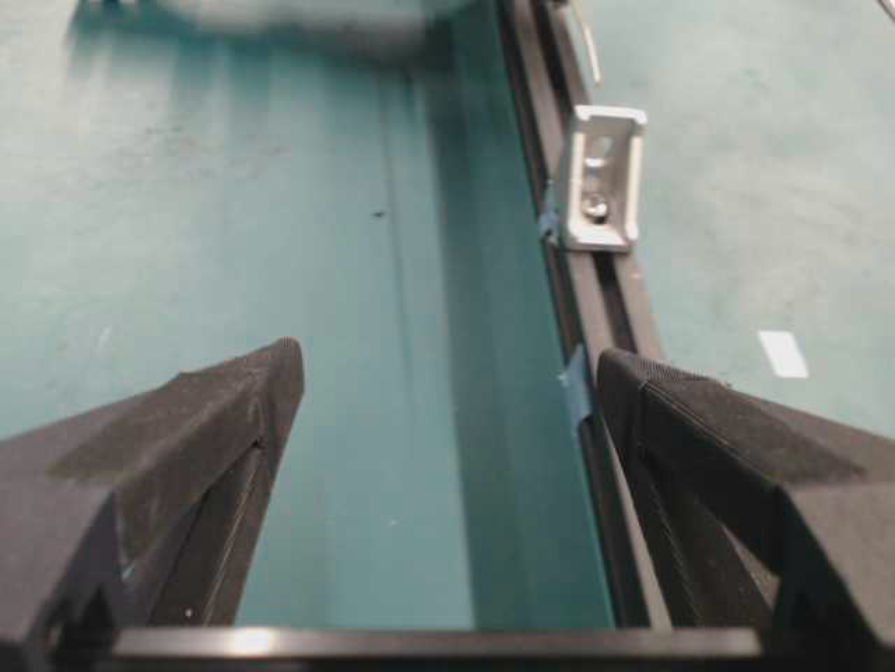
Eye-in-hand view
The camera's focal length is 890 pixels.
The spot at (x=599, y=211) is forty millimetres above the tabletop.
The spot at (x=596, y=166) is forty-seven millimetres above the tabletop.
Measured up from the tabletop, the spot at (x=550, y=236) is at twenty-eight millimetres.
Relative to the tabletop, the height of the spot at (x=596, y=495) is twenty-two millimetres.
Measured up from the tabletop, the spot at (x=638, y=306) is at thirty-six millimetres.
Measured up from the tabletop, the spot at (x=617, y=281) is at thirty-five millimetres.
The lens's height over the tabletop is one hundred ninety-six millimetres.
